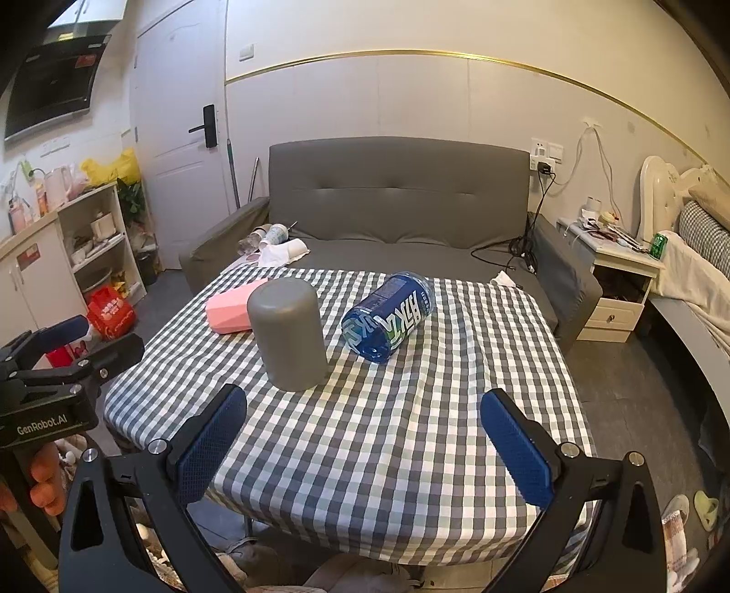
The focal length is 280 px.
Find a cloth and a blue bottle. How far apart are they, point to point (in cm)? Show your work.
Cloth: at (381, 462), depth ~ 20.8 cm
Blue bottle: at (376, 326), depth ~ 27.8 cm
Gap across the image ~ 11.0 cm
Depth gap = 27.8 - 20.8 = 7.0 cm
Straight-line distance = sqrt(gap across the image**2 + depth gap**2) = sqrt(11.0**2 + 7.0**2) = 13.0 cm
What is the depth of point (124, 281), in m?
1.354
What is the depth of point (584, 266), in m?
0.680
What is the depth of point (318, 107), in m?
1.033
